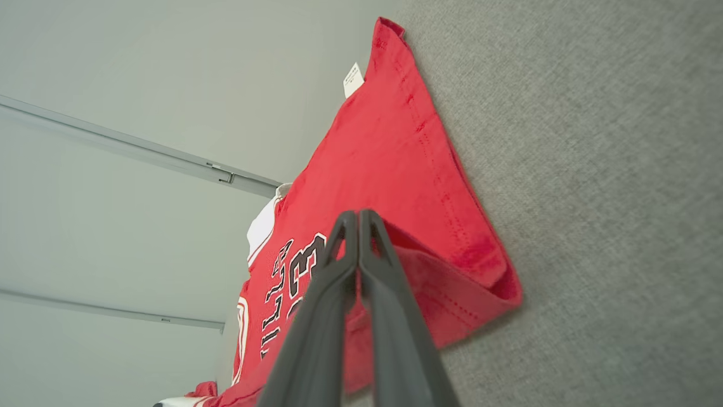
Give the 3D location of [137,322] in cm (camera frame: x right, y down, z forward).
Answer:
(-92.1, 49.2, 124.4)

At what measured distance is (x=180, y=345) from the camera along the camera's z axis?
1304 millimetres

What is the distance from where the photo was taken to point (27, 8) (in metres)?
0.479

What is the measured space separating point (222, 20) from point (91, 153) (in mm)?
478

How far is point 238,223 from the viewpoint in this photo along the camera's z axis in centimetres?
92.9

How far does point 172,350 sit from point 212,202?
2.775ft

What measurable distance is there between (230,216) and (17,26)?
1.948 ft

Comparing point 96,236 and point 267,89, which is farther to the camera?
point 96,236

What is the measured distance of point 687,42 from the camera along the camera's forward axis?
3.59 inches

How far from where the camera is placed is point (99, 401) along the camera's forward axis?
1.042 meters

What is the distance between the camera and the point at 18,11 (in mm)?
480

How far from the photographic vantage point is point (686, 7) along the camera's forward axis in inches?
3.65

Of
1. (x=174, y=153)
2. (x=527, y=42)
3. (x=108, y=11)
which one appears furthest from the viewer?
(x=174, y=153)

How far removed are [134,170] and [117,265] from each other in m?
0.446

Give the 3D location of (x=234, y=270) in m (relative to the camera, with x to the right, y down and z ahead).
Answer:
(-0.447, 0.237, 1.091)

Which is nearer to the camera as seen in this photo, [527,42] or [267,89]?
[527,42]

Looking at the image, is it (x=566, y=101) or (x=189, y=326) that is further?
(x=189, y=326)

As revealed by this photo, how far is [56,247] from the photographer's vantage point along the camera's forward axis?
0.898 meters

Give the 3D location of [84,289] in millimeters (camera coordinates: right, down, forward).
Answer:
(-991, 308, 1060)

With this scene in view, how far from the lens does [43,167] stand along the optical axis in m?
0.707

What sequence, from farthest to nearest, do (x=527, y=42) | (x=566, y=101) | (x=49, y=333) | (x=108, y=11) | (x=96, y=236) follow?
(x=49, y=333) → (x=96, y=236) → (x=108, y=11) → (x=527, y=42) → (x=566, y=101)

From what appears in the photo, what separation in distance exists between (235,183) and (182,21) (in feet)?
1.301

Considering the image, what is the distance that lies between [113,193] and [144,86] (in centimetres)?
35.1
